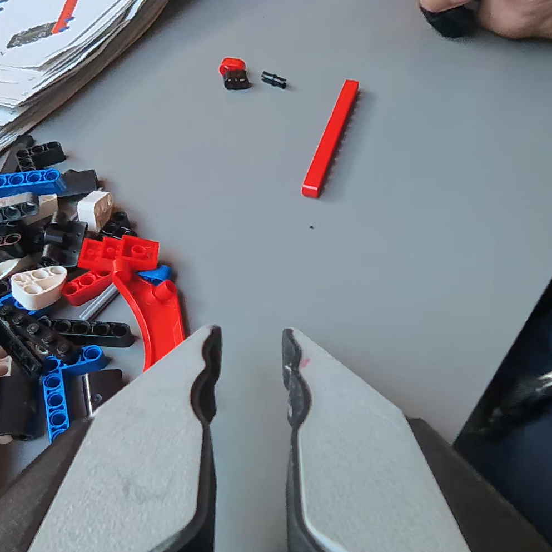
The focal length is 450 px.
### Estimate the distance from the camera to the spot at 463,326.
A: 9.1 centimeters
B: 43.2 centimeters
C: 4.2 centimeters
D: 19.8 centimeters
D

### Range to the spot at 173,16?
A: 23.9 centimeters
B: 56.4 centimeters
C: 36.7 centimeters
D: 15.6 centimeters
C

### Which of the spot at 472,180 and the spot at 95,277 is at the greater distance from the camera?
A: the spot at 472,180
B: the spot at 95,277
A

### How far does the camera sit from the spot at 226,274?
A: 21.1 centimeters
B: 5.1 centimeters
C: 2.5 centimeters
D: 10.3 centimeters
A

### Looking at this photo, is the spot at 168,311 farther from the camera than the spot at 402,515?
A: Yes
B: No
A

### How far is the spot at 472,180 away from the spot at 402,515?
A: 11.4 centimeters
B: 22.8 centimeters
B

